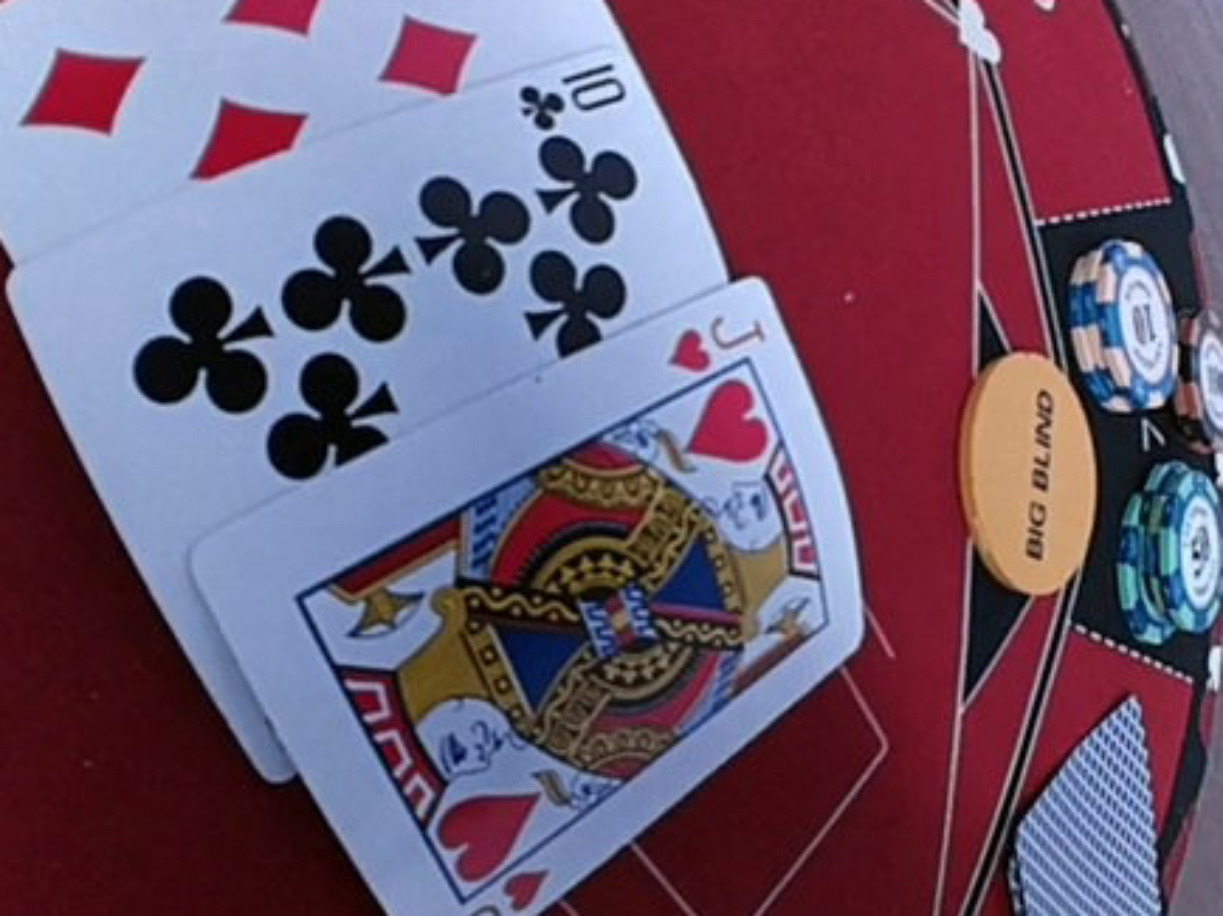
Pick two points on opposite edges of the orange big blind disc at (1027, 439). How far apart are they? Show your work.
Physical span ≈ 4.8 cm
Opposite edges: (1027, 353), (1027, 596)
Span in the image = 596 - 353 = 243 px
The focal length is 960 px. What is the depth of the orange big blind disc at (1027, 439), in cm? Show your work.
Distance from the camera = focal length * physical span / span in the image = 960 * 4.8 / 243 = 19.0 cm
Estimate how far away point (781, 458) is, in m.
0.133
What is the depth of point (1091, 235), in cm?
21.2
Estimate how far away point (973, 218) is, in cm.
17.9
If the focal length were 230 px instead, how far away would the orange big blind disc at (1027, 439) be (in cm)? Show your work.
Distance from the camera = focal length * physical span / span in the image = 230 * 4.8 / 243 = 4.5 cm
